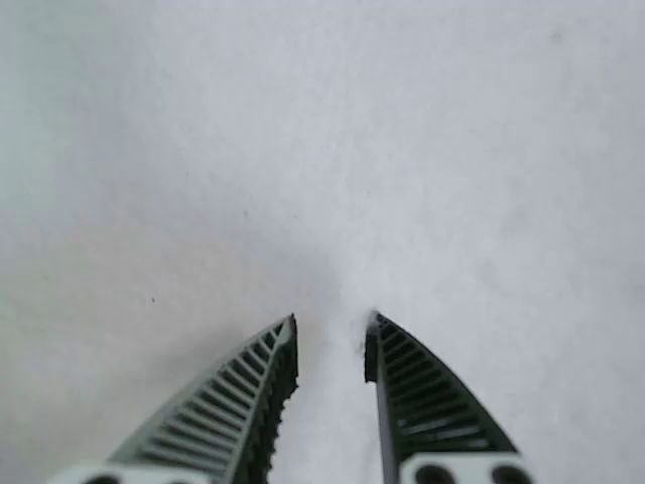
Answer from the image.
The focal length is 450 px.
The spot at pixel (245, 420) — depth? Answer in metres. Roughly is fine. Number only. 0.09
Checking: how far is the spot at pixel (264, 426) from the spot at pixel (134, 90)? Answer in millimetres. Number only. 117
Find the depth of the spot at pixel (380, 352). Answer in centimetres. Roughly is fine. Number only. 11
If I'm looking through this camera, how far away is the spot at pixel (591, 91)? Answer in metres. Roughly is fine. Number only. 0.15
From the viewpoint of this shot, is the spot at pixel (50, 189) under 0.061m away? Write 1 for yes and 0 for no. 0
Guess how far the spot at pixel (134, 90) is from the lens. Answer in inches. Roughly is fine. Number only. 6
